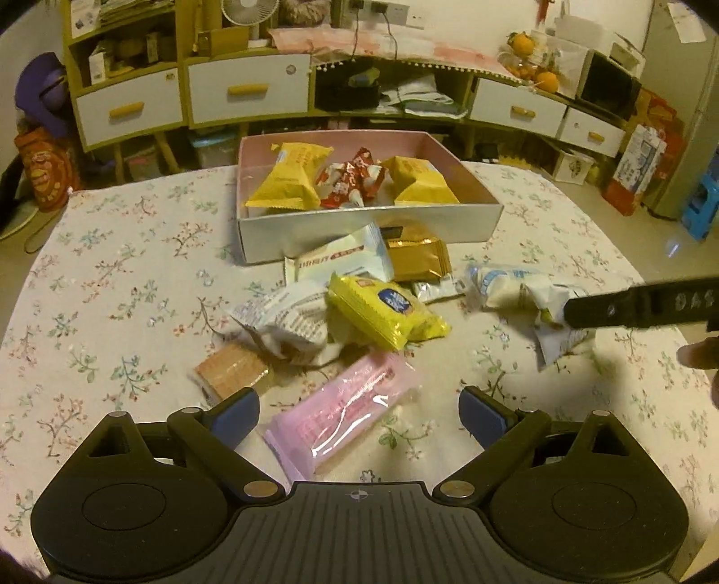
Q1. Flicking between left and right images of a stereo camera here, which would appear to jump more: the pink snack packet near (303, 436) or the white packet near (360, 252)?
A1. the pink snack packet

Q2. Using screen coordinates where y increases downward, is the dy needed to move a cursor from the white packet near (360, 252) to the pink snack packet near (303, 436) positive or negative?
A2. positive

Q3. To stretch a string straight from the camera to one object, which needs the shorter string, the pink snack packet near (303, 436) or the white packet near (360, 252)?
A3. the pink snack packet

